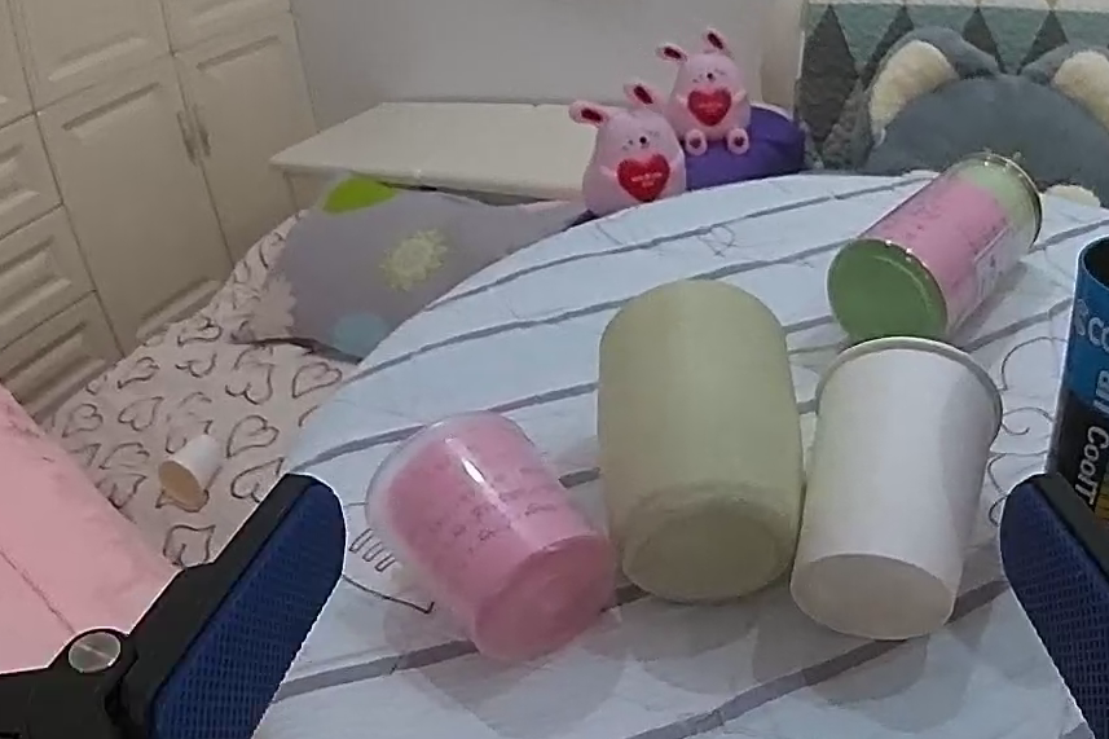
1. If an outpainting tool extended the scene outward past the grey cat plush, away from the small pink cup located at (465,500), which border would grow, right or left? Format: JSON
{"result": "right"}
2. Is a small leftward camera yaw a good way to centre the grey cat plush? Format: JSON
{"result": "no"}
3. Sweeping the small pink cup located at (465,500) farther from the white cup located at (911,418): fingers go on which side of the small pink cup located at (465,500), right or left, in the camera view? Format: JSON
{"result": "right"}
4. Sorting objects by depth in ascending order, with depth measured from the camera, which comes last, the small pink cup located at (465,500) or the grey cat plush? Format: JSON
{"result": "the grey cat plush"}
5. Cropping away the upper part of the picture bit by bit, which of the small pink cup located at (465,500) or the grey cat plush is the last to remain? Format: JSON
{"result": "the small pink cup"}
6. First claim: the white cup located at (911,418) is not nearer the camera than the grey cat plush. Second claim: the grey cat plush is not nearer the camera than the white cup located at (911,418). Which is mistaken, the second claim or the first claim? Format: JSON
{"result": "the first claim"}
